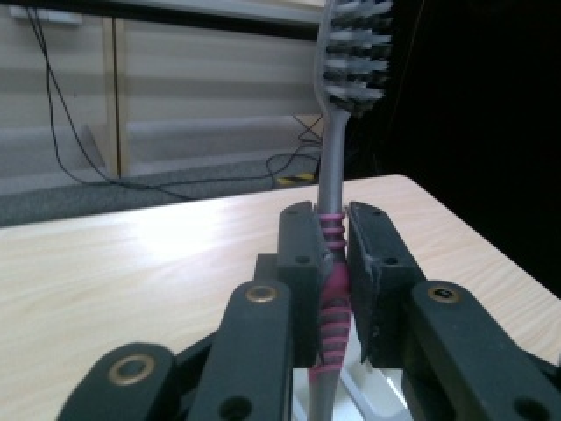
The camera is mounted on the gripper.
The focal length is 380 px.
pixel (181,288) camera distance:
376 mm
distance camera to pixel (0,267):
353 mm
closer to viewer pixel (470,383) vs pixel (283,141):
Pixel (470,383)
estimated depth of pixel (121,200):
1508 mm
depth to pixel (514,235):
1201 mm
